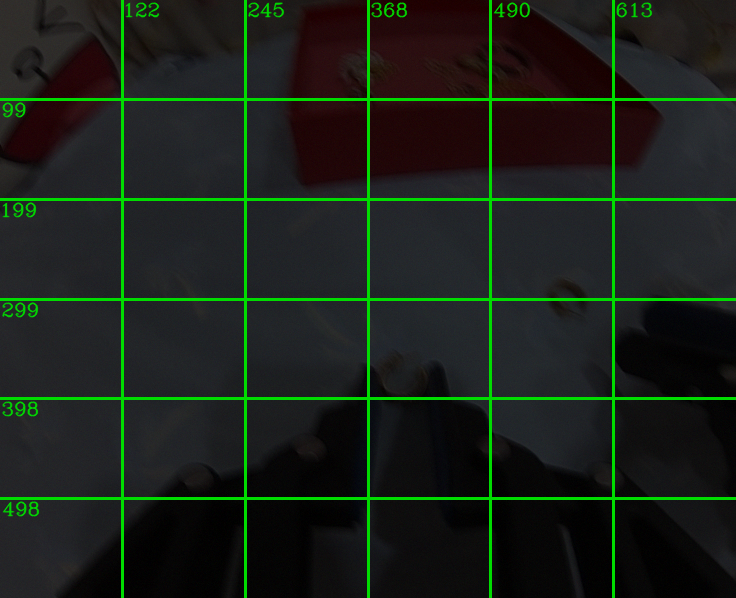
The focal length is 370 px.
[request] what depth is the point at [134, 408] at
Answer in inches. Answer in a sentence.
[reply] Relative to the camera, the point at [134, 408] sits at a depth of 5.0 inches.
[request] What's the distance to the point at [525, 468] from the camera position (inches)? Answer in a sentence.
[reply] The scene depth at the point at [525, 468] is 2.7 inches.
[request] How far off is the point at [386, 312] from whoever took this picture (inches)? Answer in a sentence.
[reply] From the viewpoint of this photo, the point at [386, 312] is 5.9 inches away.
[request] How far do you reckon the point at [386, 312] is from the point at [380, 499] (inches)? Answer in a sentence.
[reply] The direct distance between the point at [386, 312] and the point at [380, 499] works out to 2.9 inches.
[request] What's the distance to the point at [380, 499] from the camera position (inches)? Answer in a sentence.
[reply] The distance from the camera to the point at [380, 499] is 4.2 inches.
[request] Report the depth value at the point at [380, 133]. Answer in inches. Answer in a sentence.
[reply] The range from the camera to the point at [380, 133] is 7.1 inches.
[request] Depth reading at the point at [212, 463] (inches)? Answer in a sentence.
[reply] The photo places the point at [212, 463] at a depth of 4.5 inches.
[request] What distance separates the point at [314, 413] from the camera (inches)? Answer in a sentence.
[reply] Looking through the camera, the point at [314, 413] is about 5.0 inches away.
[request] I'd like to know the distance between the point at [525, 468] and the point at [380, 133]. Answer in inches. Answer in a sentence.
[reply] The point at [380, 133] lies at a distance from the point at [525, 468] of about 6.6 inches.
